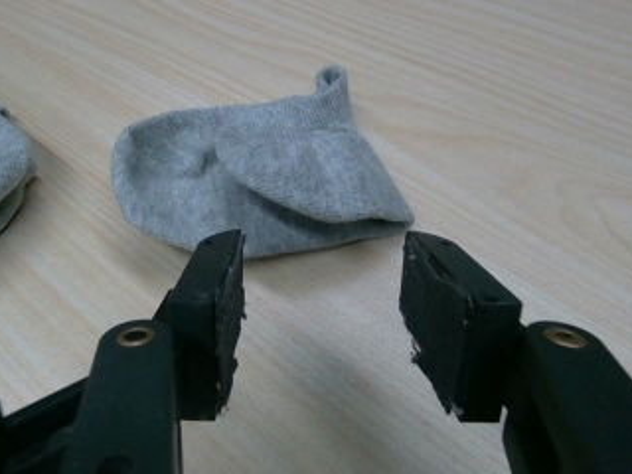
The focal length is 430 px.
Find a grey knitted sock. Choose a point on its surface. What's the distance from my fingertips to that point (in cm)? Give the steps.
Where the fingertips would meet: at (319, 261), depth: about 11.2 cm
Grey knitted sock: at (267, 170), depth: about 13.2 cm
Forward = object depth - fingertip depth = 13.2 - 11.2 = 2.0 cm
Right of the fingertips: about -1.4 cm
Down from the fingertips: about -2.7 cm
Distance = sqrt(forward^2 + right^2 + down^2) = sqrt(2.0^2 + (-1.4)^2 + (-2.7)^2) = 3.6 cm
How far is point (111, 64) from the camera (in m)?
0.221
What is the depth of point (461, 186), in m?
0.167
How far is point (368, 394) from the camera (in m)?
0.125
